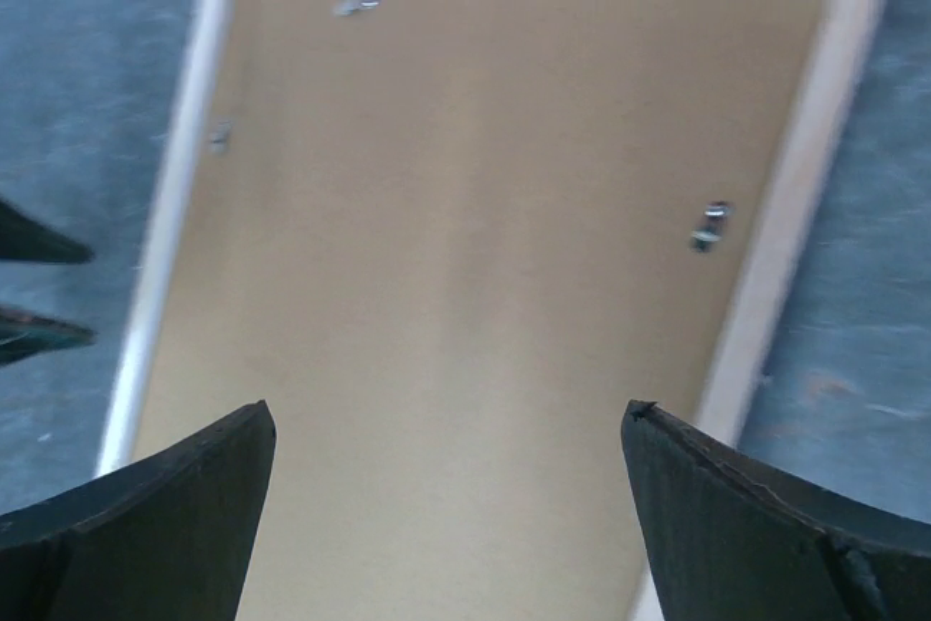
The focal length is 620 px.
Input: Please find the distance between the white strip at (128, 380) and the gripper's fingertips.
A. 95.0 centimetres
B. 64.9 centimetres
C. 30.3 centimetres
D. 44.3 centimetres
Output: C
